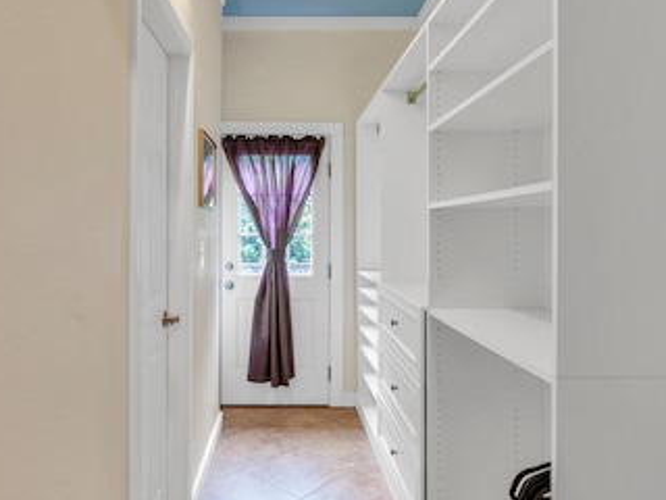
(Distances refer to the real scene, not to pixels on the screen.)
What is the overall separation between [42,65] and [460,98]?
1.56 metres

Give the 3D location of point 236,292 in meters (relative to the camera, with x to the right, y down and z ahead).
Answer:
(-0.73, 0.32, 4.05)

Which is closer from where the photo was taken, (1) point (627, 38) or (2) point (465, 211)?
(1) point (627, 38)

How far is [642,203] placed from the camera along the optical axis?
1162 mm

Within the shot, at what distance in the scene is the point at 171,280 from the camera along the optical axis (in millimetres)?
2281

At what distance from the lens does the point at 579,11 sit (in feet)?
3.76

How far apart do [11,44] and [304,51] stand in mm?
3401

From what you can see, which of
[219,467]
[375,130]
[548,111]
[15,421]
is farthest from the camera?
[375,130]

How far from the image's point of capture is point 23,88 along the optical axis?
0.87m

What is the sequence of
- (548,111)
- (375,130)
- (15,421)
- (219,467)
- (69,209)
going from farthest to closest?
(375,130) > (219,467) > (548,111) > (69,209) > (15,421)

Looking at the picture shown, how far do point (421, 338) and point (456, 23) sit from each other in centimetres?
117

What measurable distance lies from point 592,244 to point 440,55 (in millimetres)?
1107

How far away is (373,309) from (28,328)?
2640 mm

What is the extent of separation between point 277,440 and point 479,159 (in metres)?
2.19

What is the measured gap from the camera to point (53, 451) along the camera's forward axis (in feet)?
3.26

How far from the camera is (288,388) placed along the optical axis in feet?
13.3

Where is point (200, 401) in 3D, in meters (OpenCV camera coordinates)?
(-0.71, 0.79, 2.87)

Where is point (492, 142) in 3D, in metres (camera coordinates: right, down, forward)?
(0.58, -0.40, 2.09)

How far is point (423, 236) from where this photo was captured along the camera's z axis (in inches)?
120

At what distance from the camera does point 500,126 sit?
202 cm

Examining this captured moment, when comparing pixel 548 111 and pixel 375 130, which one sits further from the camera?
pixel 375 130

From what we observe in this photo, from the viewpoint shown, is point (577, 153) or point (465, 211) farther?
point (465, 211)

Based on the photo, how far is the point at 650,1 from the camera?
45.7 inches
